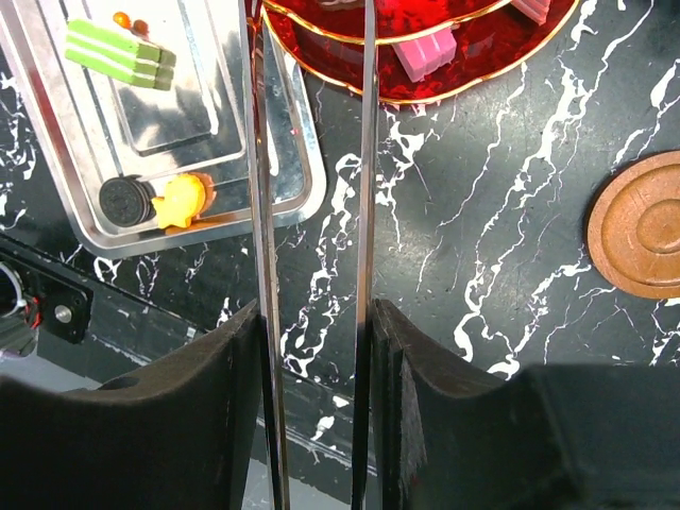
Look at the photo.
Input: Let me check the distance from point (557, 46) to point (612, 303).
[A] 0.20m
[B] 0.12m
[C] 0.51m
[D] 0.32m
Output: [A] 0.20m
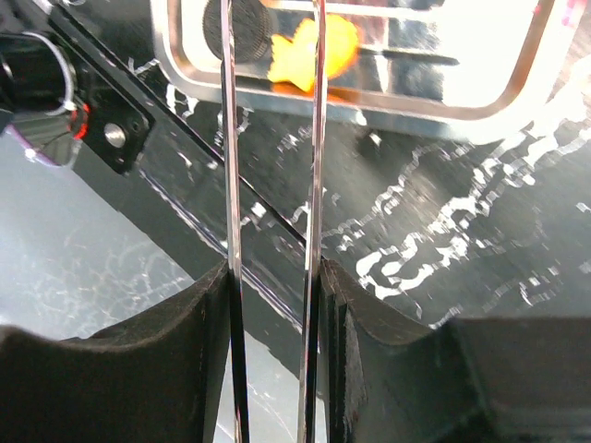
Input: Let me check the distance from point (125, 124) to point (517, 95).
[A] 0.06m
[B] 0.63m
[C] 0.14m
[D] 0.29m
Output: [D] 0.29m
